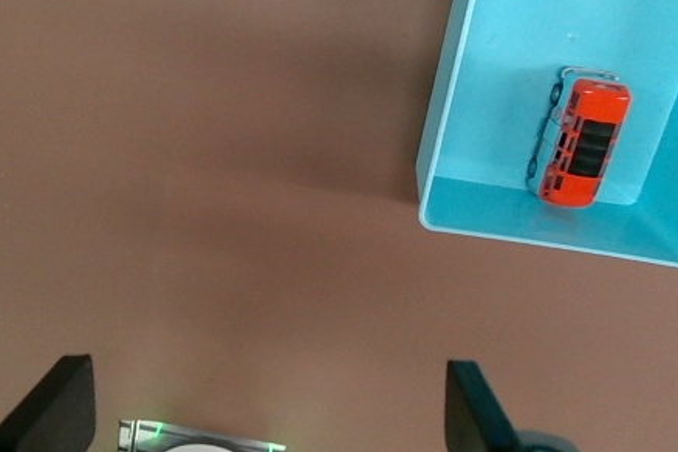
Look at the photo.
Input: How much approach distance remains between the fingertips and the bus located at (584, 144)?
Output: 34.8 centimeters.
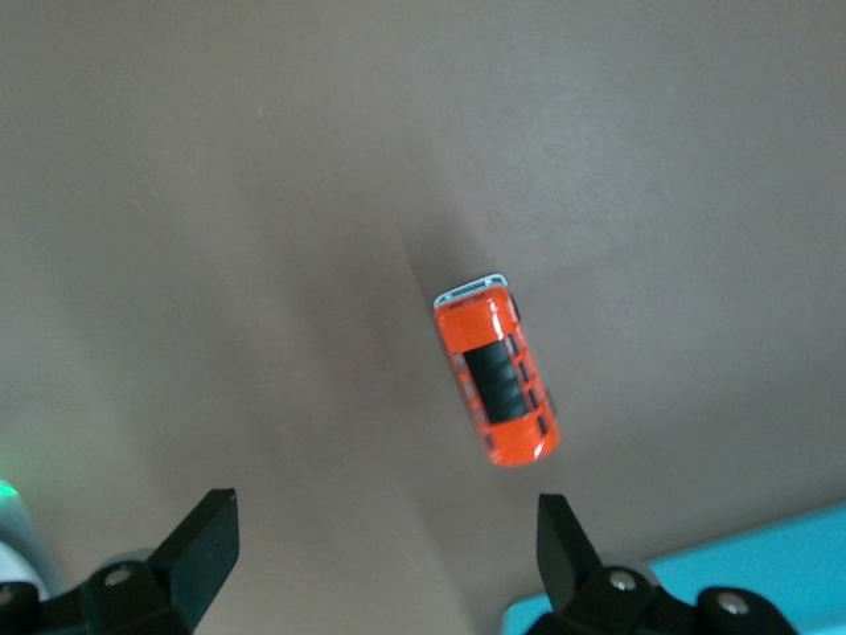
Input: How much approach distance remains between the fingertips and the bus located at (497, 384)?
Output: 14.8 centimeters.
